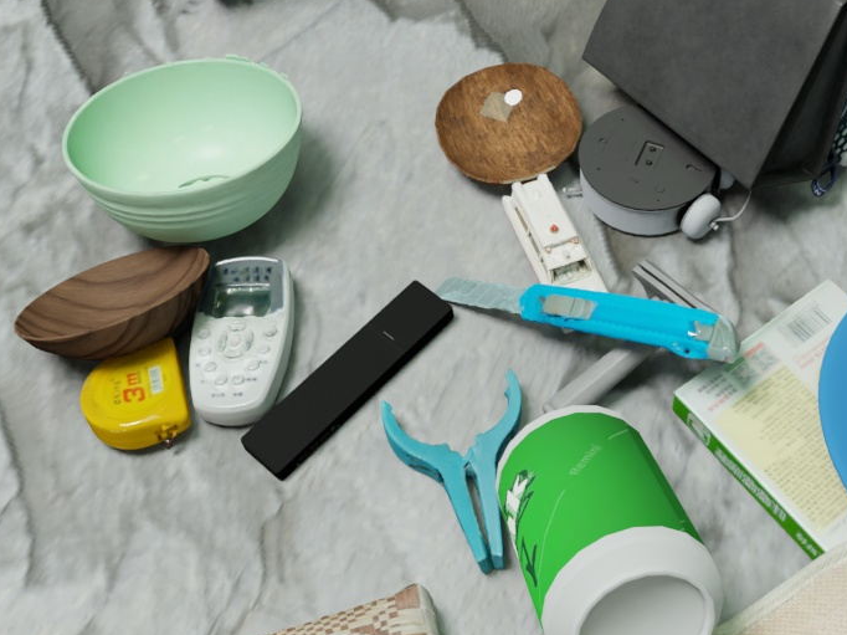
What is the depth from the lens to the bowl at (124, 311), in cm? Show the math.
Edge pixels: (14, 330), (210, 264)
True span across the line of sight ≈ 12.8 cm
Span in pixels = √((210 - 14)² + (330 - 264)²) = 207 px
Focal length ≈ 1140 px
Distance from the camera = focal length × true span / span in pixels = 1140 × 12.8 / 207 = 70.5 cm
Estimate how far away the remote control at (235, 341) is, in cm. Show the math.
Edge pixels: (256, 256), (225, 426)
True span across the line of sight ≈ 10.8 cm
Span in pixels = √((256 - 225)² + (426 - 256)²) = 173 px
Distance from the camera = focal length × true span / span in pixels = 1140 × 10.8 / 173 = 71.2 cm
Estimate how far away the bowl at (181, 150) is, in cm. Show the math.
Edge pixels: (62, 150), (299, 150)
True span across the line of sight ≈ 15.8 cm
Span in pixels = 299 - 62 = 237 px
Distance from the camera = focal length × true span / span in pixels = 1140 × 15.8 / 237 = 76.0 cm
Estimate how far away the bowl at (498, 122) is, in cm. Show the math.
Edge pixels: (435, 124), (582, 124)
True span across the line of sight ≈ 10.5 cm
Span in pixels = 582 - 435 = 147 px
Distance from the camera = focal length × true span / span in pixels = 1140 × 10.5 / 147 = 81.4 cm
